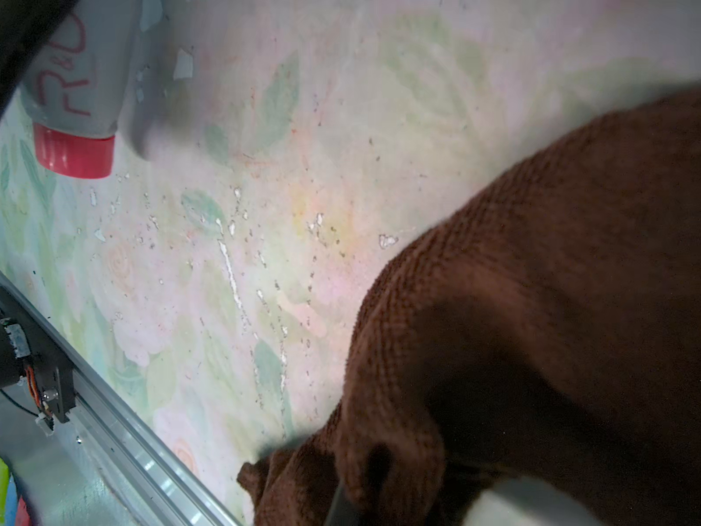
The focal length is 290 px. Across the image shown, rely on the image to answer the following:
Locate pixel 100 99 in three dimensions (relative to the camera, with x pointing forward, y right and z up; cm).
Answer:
(14.0, -11.0, 6.7)

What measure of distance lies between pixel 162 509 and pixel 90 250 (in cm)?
19.7

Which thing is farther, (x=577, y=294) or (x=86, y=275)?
(x=86, y=275)

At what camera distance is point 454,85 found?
8.5 cm

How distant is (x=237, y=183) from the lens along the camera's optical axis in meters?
0.14

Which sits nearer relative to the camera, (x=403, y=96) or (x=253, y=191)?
(x=403, y=96)

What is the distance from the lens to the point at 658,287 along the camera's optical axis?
64mm

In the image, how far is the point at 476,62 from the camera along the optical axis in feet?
0.27

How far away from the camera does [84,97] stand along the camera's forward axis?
136 millimetres

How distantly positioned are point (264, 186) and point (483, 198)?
9.0 centimetres

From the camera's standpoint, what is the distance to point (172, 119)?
0.519ft

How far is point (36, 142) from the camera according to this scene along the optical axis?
5.72 inches

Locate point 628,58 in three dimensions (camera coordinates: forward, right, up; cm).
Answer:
(6.4, 6.4, 4.4)

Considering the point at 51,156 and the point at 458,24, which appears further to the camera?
the point at 51,156

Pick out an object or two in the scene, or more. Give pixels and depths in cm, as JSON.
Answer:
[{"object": "brown cloth", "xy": [585, 296], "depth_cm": 7.0}, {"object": "red cap", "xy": [75, 151], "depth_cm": 14.7}, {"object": "tube", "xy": [79, 90], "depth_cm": 13.4}]

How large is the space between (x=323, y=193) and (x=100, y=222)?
0.20m

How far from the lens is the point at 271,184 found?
12.7cm

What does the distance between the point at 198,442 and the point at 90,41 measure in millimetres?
202
